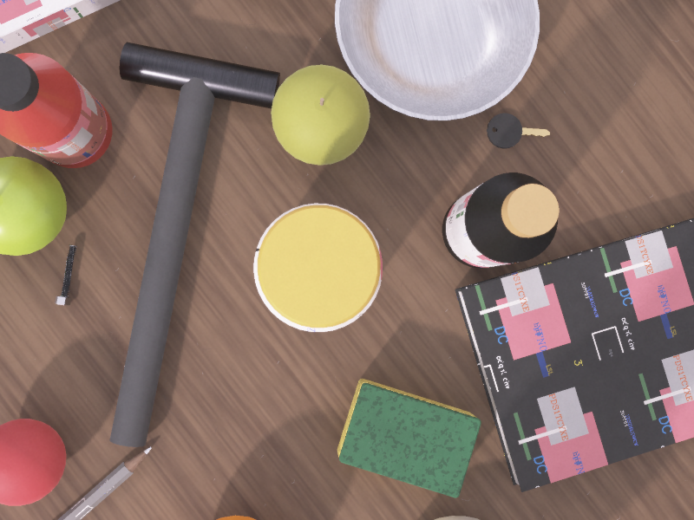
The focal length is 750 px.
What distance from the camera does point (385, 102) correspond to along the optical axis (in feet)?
1.719

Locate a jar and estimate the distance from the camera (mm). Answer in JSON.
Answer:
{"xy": [317, 267], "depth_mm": 431}

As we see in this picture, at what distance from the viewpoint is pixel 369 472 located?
21.43 inches

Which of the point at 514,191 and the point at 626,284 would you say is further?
the point at 626,284

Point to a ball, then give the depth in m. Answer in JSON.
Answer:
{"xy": [29, 461], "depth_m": 0.480}

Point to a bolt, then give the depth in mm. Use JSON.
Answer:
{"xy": [67, 278], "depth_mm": 532}

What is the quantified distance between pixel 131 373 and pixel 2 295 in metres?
0.114

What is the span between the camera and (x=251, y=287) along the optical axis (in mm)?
546

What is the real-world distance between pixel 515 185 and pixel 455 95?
0.415ft

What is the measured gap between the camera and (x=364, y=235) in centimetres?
43.4

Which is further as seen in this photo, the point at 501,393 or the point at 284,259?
the point at 501,393

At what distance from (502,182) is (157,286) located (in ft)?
0.798

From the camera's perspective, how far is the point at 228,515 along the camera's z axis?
53.7cm

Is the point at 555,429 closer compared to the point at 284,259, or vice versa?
the point at 284,259

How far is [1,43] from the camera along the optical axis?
1.735 feet

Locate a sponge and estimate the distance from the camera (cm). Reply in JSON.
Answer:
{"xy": [409, 438], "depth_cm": 51.4}

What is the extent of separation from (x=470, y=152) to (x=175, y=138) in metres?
0.216

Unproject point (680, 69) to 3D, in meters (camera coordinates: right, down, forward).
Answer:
(0.256, -0.146, 0.573)

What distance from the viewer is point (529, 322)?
21.07 inches

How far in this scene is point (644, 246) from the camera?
21.37 inches

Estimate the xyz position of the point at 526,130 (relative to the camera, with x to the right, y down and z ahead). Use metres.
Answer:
(0.135, -0.097, 0.561)
